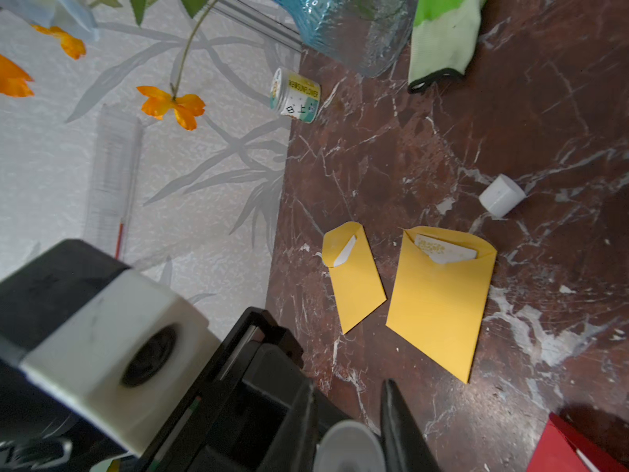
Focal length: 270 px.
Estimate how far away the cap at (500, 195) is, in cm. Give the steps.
Actual size ≈ 2.4 cm
Edge pixels: (490, 184), (512, 208)
Size in pixels = √((512 − 490)² + (208 − 184)²) = 33 px
Distance = focal length × actual size / size in pixels = 270 × 2.4 / 33 = 19.6 cm
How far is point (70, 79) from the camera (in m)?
0.546
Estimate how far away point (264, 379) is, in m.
0.123
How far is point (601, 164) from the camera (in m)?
0.170
